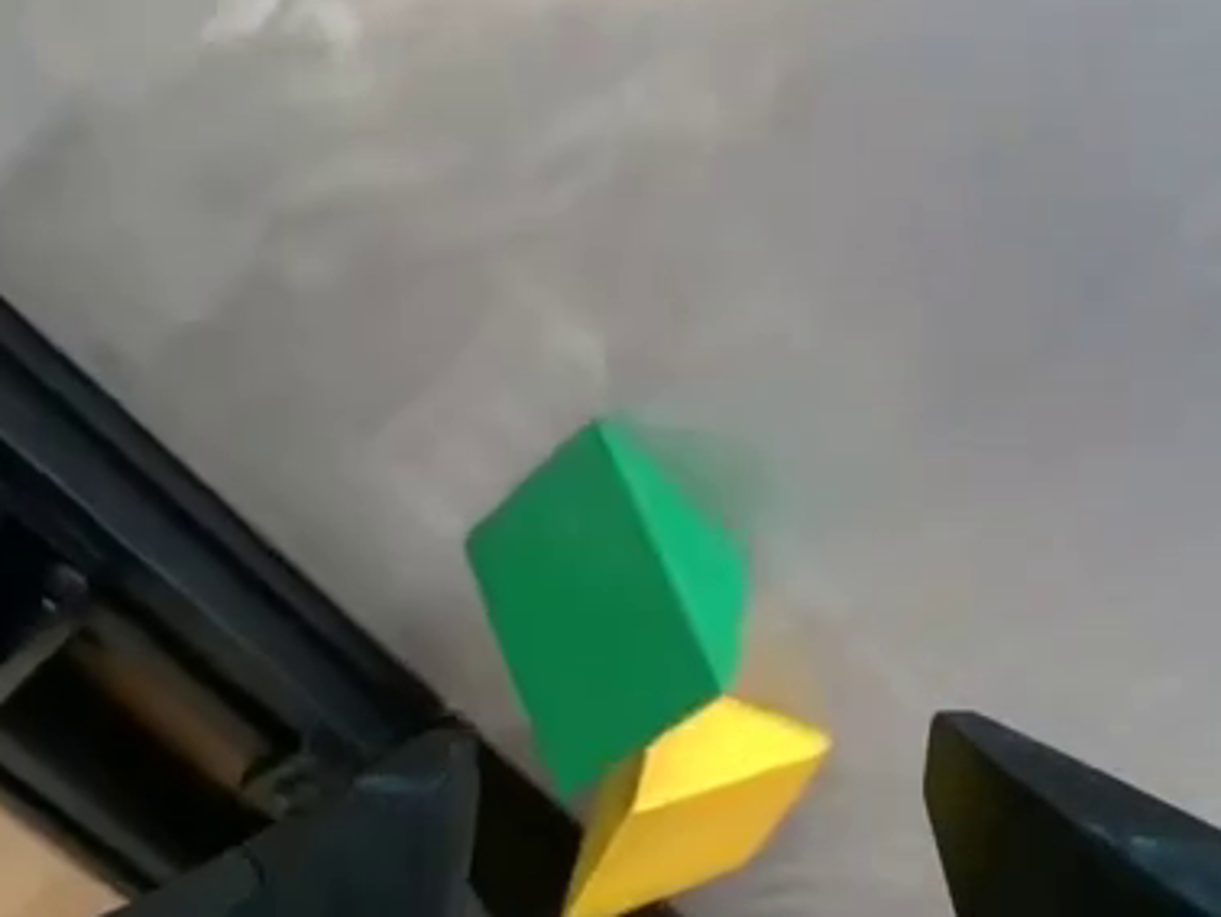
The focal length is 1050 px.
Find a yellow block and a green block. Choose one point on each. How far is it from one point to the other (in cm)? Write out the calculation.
Yellow block: pixel (691, 805), depth ≈ 14.7 cm
Green block: pixel (610, 601), depth ≈ 13.7 cm
Offset across the image ≈ 3.1 cm
Depth offset = 14.7 − 13.7 = 1.0 cm
Distance = √(offset across the image² + depth offset²) = √(3.1² + 1.0²) = 3.3 cm
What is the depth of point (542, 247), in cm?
12.8
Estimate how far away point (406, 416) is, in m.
0.14
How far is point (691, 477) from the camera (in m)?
0.14
